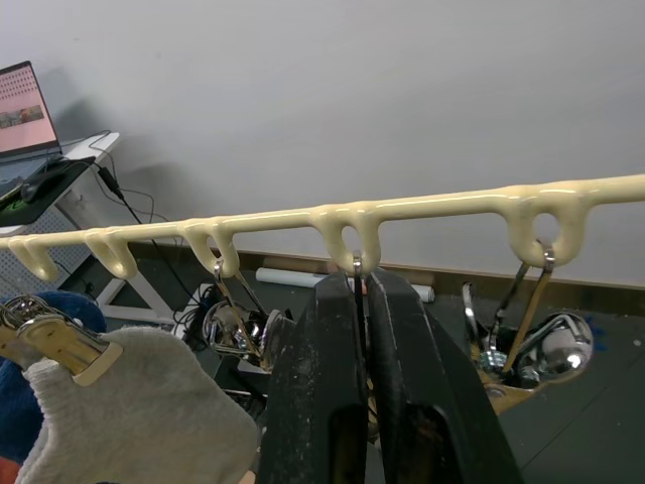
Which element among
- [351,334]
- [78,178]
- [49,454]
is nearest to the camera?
[351,334]

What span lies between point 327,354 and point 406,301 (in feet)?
0.072

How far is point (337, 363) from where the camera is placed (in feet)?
0.209

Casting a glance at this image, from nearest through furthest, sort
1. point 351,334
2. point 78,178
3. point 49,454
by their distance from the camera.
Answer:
point 351,334
point 49,454
point 78,178

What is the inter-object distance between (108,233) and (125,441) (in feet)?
0.314

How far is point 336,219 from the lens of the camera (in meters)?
0.106

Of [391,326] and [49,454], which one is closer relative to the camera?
[391,326]

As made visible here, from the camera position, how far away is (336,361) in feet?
0.210

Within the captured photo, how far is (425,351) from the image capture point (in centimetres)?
6.7

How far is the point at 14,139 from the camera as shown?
3.422 feet

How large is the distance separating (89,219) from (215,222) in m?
1.078

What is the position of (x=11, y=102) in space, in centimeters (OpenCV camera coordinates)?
(-80.6, -35.2, 100.4)

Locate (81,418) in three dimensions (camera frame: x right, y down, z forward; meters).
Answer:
(-0.094, 0.070, 0.151)

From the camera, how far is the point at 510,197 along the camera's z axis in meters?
0.092

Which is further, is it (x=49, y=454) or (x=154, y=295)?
(x=154, y=295)

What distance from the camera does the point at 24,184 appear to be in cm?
91.4

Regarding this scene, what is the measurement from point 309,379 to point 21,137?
1.290 metres

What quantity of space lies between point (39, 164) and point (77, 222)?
0.548 feet

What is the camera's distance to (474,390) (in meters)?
0.062

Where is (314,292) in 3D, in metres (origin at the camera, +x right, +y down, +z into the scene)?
(-0.002, 0.012, 0.086)

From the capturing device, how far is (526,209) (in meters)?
0.092
